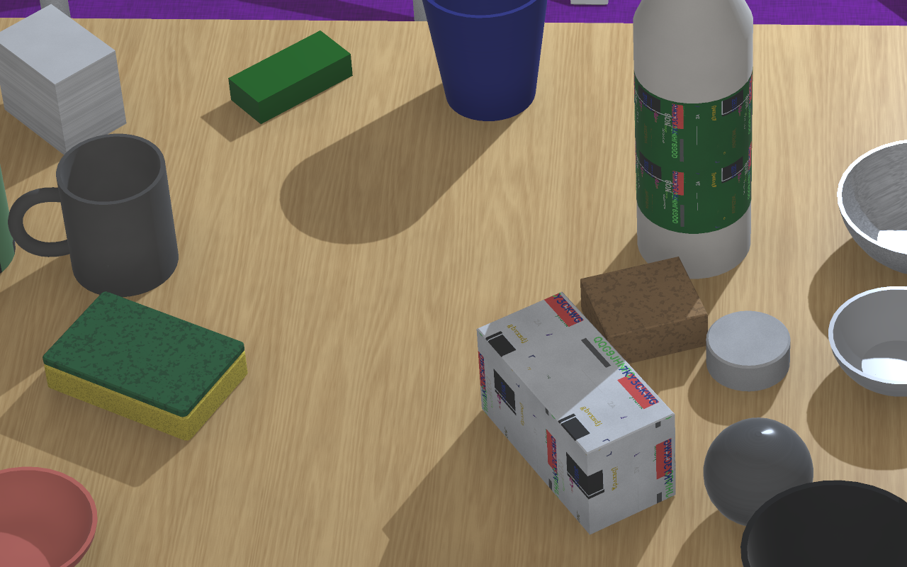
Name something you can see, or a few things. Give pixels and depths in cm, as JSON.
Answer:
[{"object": "sponge", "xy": [145, 365], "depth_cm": 212.8}, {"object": "block", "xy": [59, 79], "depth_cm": 228.8}]

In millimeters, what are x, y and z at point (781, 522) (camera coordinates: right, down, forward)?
(153, 112, 1557)

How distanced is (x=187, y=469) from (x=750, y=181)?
414mm

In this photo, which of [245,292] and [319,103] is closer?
[245,292]

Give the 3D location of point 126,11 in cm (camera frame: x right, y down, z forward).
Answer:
(-34.7, -28.9, 353.8)

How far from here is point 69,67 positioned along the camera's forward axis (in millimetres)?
2297

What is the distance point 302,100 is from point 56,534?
0.439m

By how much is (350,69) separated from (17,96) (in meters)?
0.236

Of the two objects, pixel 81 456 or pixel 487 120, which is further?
pixel 487 120

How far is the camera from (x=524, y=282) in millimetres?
2209

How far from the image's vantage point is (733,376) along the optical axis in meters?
2.114

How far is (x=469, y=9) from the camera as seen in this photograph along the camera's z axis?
234.9 centimetres

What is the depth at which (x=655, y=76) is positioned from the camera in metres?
2.099

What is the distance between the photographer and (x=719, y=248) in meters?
2.188

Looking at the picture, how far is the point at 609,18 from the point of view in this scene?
11.434 feet

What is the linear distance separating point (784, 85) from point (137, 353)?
51.8cm

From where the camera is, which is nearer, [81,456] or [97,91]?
[81,456]

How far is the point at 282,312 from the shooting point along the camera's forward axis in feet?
7.215
